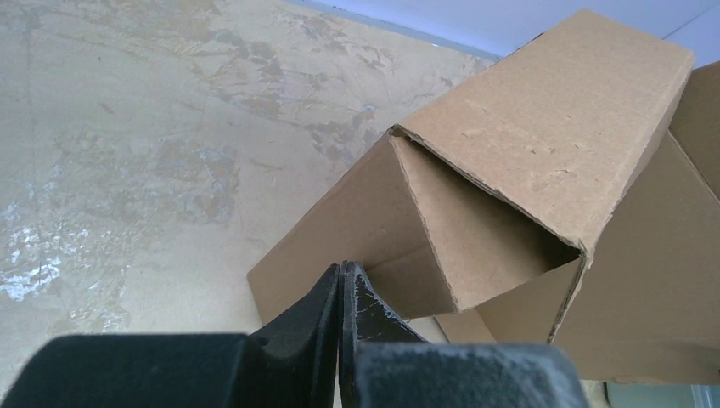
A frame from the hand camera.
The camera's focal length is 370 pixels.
> Tell me whether the box at 469,208 sits left of the fingers.
no
